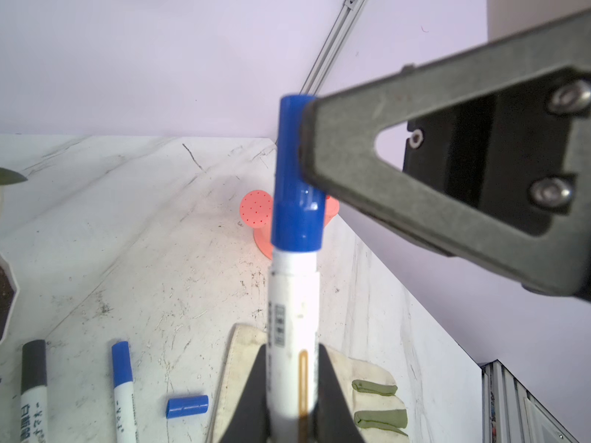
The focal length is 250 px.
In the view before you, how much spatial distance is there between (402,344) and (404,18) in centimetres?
59.7

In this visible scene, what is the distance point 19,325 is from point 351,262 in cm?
46.3

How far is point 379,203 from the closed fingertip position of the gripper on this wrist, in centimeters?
6.9

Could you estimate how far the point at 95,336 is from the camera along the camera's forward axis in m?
0.231

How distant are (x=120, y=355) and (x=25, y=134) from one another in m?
0.309

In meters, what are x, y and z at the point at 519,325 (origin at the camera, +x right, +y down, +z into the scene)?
(0.454, 0.196, 0.510)

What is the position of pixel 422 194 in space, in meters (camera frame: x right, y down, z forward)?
(0.029, -0.006, 0.056)

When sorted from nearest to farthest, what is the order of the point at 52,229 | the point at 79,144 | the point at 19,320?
the point at 19,320
the point at 52,229
the point at 79,144

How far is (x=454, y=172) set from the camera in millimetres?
89

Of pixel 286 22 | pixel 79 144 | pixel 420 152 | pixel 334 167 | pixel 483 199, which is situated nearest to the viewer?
pixel 334 167

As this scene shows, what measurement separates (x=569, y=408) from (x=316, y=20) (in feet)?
2.929

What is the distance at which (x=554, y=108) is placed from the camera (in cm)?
6.1

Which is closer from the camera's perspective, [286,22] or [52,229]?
[52,229]

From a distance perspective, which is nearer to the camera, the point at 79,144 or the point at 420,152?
the point at 420,152

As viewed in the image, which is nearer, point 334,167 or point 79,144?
point 334,167

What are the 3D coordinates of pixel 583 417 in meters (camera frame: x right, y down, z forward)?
(0.558, 0.355, 0.491)

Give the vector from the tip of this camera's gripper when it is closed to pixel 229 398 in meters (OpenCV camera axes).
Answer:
(-0.064, 0.116, 0.156)

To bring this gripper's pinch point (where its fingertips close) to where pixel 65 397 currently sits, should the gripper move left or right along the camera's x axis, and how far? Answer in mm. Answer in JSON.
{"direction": "left", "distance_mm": 182}

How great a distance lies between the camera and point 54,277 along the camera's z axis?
243mm

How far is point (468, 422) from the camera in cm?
40.3

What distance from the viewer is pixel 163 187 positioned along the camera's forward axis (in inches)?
15.20

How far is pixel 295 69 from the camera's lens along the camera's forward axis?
0.582 metres

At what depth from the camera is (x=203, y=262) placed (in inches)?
13.36

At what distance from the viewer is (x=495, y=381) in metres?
0.514

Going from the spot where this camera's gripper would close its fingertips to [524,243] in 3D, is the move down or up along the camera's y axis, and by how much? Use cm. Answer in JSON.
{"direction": "up", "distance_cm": 4.5}

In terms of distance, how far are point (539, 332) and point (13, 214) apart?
838 mm

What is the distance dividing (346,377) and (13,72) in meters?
0.527
